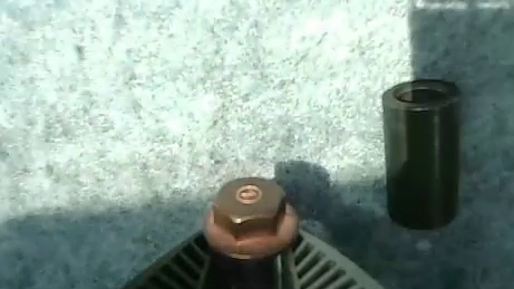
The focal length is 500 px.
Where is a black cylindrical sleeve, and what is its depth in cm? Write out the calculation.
Location: (420, 153)
Opposite edges: (421, 79), (421, 229)
Size in pixels = 229 - 79 = 150 px
Real size ≈ 3.6 cm
Distance = focal length * real size / size in pixels = 500 * 3.6 / 150 = 12.0 cm
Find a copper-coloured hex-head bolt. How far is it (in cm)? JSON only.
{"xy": [248, 212], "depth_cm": 11.2}
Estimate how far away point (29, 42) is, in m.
0.120
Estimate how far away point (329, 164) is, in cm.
13.1
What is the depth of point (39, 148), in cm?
13.5
